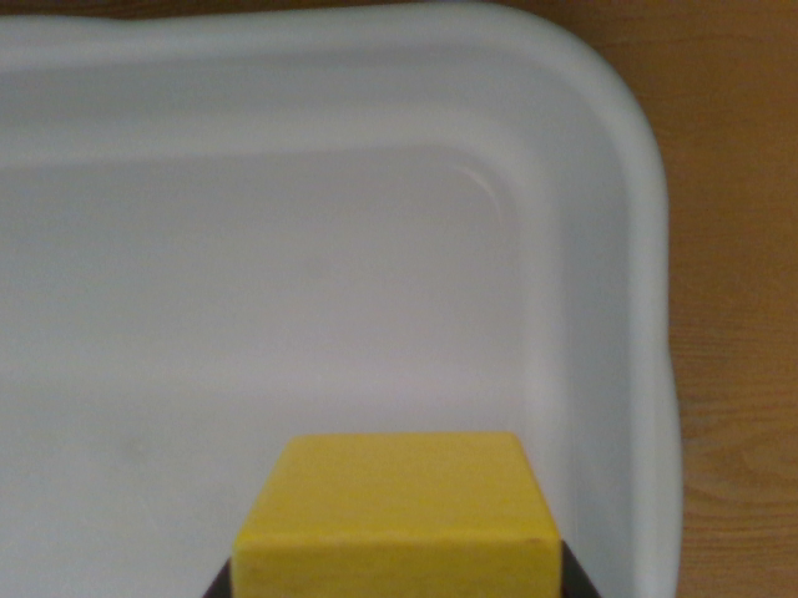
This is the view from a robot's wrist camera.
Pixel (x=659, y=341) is 12 cm above the table.
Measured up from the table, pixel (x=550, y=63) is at 11 cm.
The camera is 45 cm above the table.
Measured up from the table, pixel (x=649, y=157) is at 12 cm.
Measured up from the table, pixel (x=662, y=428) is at 11 cm.
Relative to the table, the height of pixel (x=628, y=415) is 11 cm.
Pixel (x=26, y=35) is 11 cm above the table.
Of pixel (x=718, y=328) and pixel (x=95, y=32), pixel (x=718, y=328) is lower.
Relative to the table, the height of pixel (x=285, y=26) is 11 cm.
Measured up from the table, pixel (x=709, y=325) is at 0 cm.
